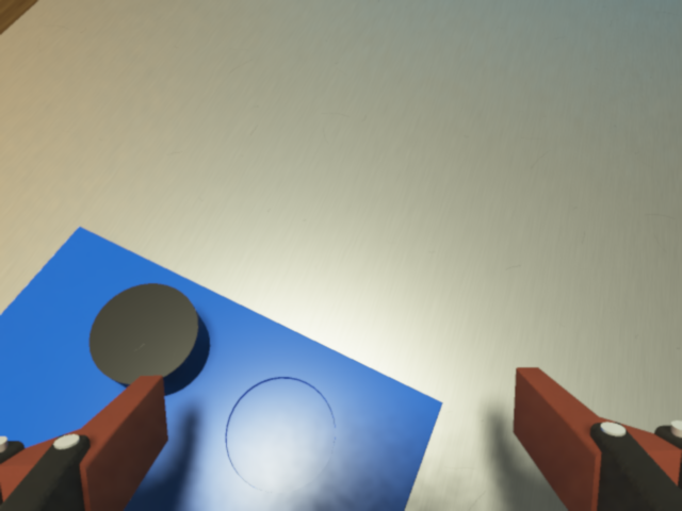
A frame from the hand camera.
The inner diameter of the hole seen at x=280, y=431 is 0.04 m.
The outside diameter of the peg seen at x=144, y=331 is 0.04 m.
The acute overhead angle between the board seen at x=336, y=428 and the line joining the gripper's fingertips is 27°.
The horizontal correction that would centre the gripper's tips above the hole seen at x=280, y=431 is 0.02 m.
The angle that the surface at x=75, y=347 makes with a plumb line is 90°.
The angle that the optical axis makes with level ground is 62°.
